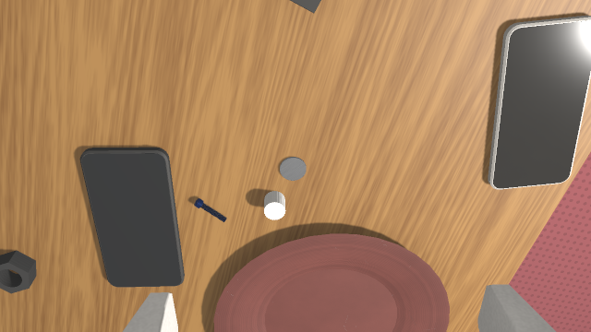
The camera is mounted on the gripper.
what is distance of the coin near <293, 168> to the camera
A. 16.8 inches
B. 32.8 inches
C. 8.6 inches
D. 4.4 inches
A
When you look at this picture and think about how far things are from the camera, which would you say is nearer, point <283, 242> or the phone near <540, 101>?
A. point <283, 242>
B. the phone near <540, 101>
B
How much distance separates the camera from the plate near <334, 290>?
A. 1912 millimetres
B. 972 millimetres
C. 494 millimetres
C
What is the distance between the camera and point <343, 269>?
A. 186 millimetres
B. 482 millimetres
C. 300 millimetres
B
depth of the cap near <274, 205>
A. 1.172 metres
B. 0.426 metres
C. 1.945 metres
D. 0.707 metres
B
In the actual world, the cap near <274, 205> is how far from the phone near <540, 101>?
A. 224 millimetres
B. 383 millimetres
A
